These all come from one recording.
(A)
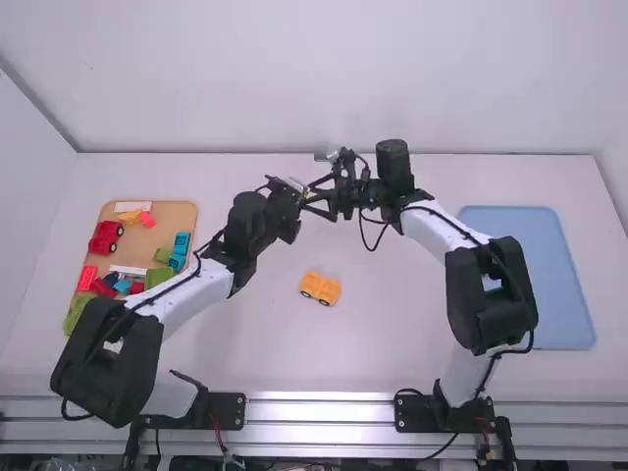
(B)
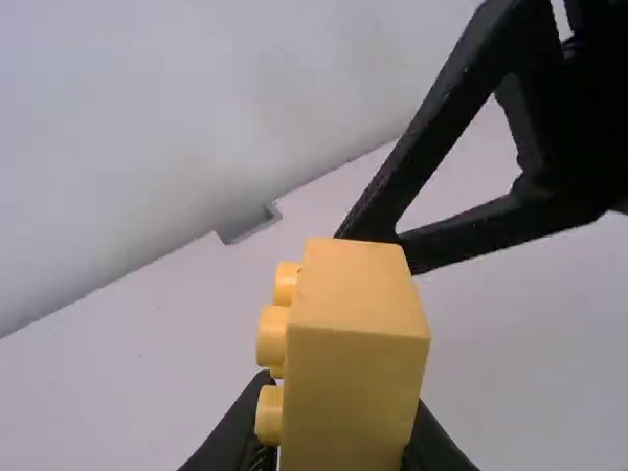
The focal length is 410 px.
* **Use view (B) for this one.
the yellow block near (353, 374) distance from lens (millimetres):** 57
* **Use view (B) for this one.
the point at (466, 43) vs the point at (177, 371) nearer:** point at (466, 43)
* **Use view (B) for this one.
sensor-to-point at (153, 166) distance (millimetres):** 382
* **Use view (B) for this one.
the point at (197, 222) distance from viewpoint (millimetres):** 440
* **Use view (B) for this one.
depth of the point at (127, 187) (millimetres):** 380
